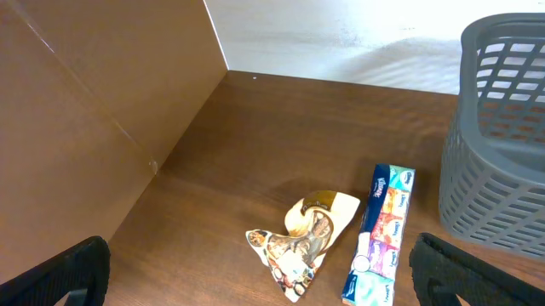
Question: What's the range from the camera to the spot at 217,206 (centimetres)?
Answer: 63 cm

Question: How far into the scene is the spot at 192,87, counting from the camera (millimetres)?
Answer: 786 mm

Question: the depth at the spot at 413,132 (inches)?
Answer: 25 in

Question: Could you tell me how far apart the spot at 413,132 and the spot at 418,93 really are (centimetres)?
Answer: 14 cm

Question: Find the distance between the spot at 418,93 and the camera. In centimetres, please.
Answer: 72 cm

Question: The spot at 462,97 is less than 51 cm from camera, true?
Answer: Yep

